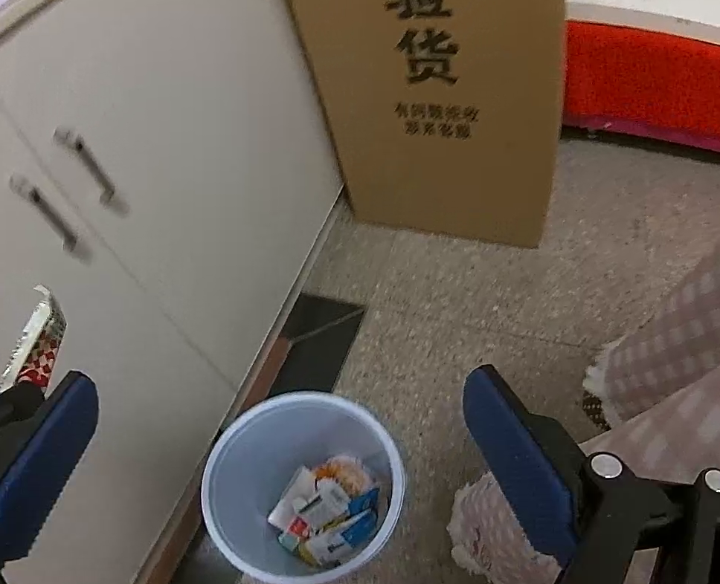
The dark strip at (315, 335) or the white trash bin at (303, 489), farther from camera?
The dark strip
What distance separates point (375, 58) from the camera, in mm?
696 millimetres
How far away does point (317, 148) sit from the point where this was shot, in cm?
88.6 centimetres
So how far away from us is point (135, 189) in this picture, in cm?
47.8 centimetres
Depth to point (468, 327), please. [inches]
34.5 inches
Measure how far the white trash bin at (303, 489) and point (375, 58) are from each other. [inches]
28.0 inches
